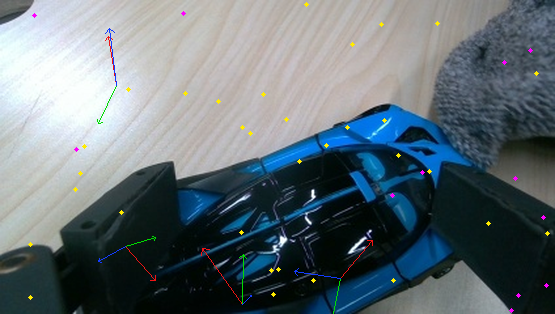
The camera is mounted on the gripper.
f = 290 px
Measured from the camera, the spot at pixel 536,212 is 6.1 cm away.
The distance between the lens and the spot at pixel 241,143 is 14.4 cm.
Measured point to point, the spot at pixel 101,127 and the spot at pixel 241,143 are 7.5 cm apart.
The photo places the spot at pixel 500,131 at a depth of 11.0 cm.
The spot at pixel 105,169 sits 13.6 cm from the camera.
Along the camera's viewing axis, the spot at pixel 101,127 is 14.9 cm out.
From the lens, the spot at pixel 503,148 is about 14.2 cm away.
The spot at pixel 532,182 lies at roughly 13.3 cm from the camera.
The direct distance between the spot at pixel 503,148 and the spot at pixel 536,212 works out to 10.2 cm.
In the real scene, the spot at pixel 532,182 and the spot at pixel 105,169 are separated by 20.3 cm, point to point.
